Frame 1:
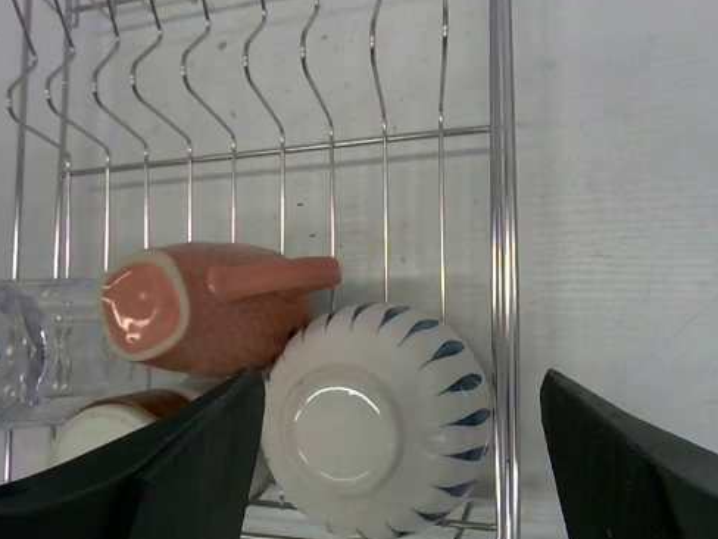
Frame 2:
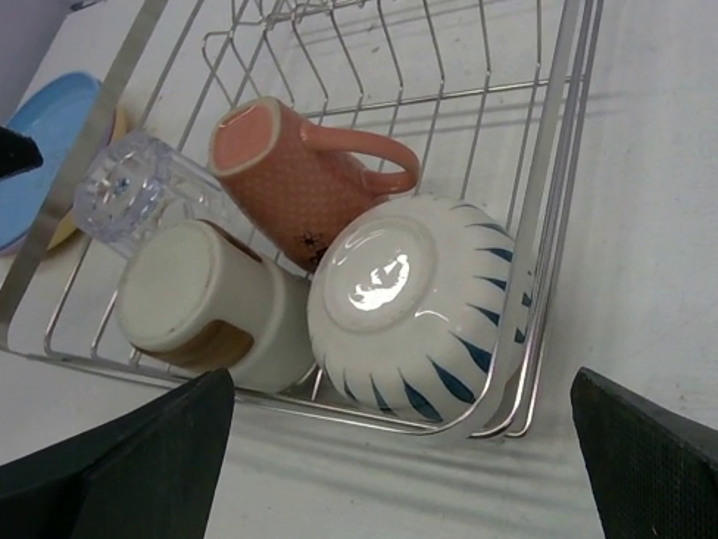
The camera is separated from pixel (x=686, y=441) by 9 centimeters.
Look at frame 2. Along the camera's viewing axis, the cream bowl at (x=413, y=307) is 23 centimeters out.
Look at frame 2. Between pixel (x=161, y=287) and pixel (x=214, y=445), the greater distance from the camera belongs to pixel (x=161, y=287).
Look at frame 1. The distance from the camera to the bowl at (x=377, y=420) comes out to 23 centimeters.
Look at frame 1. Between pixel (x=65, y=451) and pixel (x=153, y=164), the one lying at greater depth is pixel (x=153, y=164).
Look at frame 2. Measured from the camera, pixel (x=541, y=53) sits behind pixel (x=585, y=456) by 23 centimeters.
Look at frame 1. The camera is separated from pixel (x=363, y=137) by 34 centimeters.
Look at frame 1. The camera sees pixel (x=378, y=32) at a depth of 34 centimeters.
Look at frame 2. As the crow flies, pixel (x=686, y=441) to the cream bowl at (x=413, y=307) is 14 centimeters.
